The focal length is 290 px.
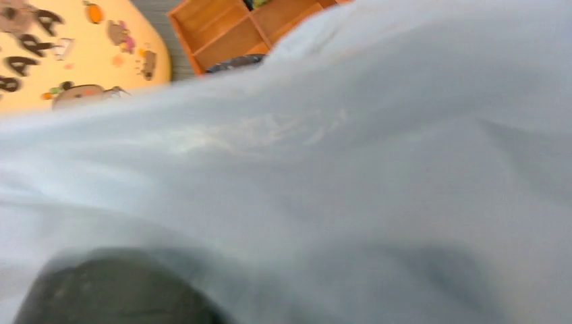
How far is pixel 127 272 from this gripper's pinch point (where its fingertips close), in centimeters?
11.7

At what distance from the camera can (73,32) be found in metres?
0.27

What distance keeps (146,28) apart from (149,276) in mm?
410

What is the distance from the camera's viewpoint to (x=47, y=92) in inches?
10.78

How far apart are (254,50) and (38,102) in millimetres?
237

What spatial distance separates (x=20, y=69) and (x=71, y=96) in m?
0.05

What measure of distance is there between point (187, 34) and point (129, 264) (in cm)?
41.9

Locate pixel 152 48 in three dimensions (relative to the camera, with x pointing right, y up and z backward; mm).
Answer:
(-163, 147, -365)

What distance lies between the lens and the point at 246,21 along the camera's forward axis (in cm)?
34.0

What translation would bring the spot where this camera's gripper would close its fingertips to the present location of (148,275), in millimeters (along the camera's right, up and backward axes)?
(-13, 5, 116)

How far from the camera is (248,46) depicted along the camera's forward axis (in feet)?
1.22

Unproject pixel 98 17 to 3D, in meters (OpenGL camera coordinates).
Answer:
(-0.184, 0.148, -0.289)

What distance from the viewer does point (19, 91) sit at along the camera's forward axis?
0.851ft

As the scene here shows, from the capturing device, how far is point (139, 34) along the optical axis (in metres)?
0.34

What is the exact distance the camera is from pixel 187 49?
0.36 metres

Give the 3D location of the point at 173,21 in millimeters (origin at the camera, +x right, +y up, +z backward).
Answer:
(-142, 186, -376)

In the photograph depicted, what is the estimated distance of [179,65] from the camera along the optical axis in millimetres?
415

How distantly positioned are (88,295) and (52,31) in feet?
1.03

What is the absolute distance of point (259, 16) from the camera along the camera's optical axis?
13.45 inches
